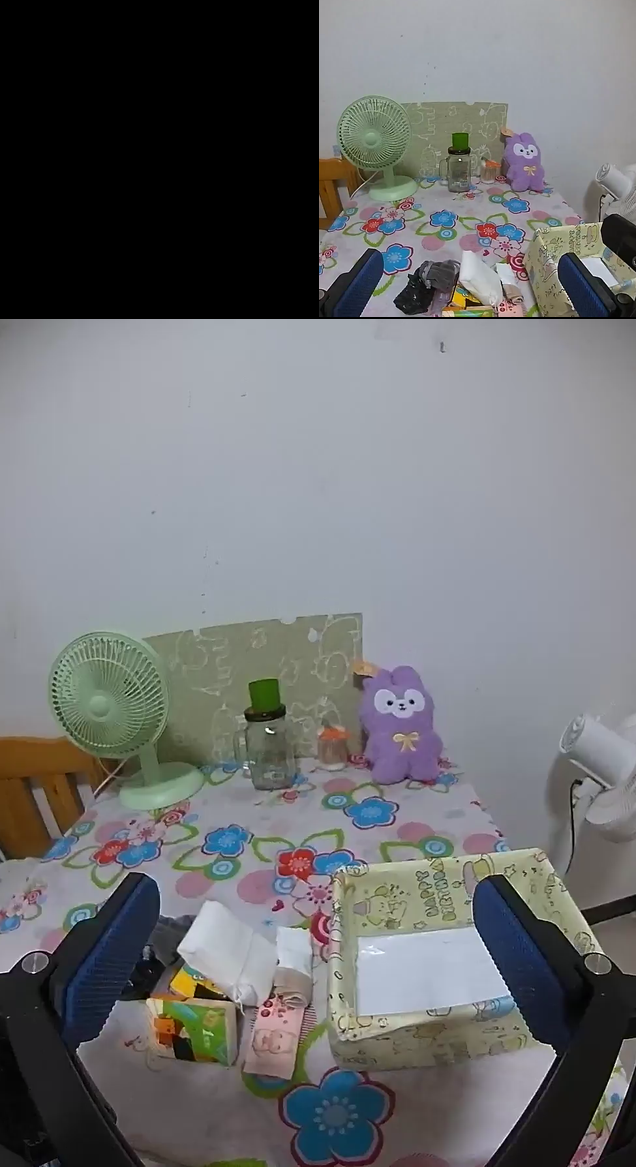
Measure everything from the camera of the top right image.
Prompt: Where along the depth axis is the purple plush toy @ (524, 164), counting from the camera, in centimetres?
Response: 69.9 centimetres.

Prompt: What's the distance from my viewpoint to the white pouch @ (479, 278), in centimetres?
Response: 26.8 centimetres.

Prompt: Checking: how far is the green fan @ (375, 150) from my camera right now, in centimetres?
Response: 51.3 centimetres.

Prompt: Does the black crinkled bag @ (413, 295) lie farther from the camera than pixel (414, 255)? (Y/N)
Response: N.

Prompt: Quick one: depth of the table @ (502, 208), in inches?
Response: 23.0 inches.

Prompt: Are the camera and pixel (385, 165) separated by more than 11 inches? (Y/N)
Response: Y.

